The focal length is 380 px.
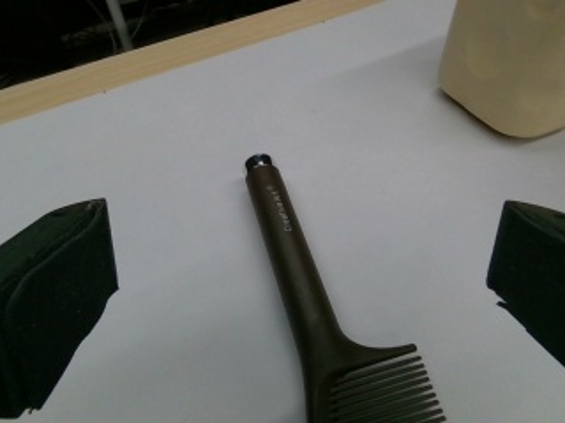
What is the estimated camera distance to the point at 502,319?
160 millimetres

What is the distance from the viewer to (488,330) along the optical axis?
6.20 inches

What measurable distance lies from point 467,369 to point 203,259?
0.12 meters

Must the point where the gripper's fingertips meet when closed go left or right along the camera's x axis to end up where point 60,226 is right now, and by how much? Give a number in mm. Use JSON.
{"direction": "left", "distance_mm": 54}

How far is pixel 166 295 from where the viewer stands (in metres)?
0.17

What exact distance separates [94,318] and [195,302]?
0.09 metres

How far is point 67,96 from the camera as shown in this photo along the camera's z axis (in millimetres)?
291

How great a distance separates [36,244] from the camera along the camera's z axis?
7.0 cm

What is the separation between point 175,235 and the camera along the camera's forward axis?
19.6 cm

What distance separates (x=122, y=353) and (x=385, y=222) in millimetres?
136

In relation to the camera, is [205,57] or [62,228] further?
[205,57]

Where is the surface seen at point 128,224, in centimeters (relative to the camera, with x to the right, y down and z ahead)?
(-8.2, 0.7, 20.2)

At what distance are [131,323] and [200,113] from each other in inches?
6.01

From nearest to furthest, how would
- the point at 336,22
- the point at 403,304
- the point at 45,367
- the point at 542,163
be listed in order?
the point at 45,367
the point at 403,304
the point at 542,163
the point at 336,22

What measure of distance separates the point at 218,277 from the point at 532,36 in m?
0.19

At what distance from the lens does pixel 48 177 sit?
22.9 centimetres

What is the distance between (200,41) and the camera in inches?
14.82

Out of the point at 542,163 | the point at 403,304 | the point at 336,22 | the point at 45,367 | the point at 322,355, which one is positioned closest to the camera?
the point at 45,367

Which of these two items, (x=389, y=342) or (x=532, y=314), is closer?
(x=532, y=314)

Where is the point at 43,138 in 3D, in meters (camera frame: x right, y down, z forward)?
(-0.161, -0.049, 0.254)

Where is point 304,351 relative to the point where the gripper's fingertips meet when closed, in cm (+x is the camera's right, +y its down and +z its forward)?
(0.1, 5.2, 3.5)

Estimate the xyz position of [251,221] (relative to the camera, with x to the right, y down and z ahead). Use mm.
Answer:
(-16, 5, 200)

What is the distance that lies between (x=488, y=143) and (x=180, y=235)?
0.612 ft

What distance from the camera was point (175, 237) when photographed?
0.642ft

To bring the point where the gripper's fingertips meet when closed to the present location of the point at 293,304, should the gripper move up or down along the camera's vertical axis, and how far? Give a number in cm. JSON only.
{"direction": "down", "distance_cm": 3.6}

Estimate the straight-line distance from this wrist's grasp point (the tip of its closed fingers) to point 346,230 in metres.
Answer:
0.09

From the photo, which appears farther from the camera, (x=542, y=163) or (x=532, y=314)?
(x=542, y=163)
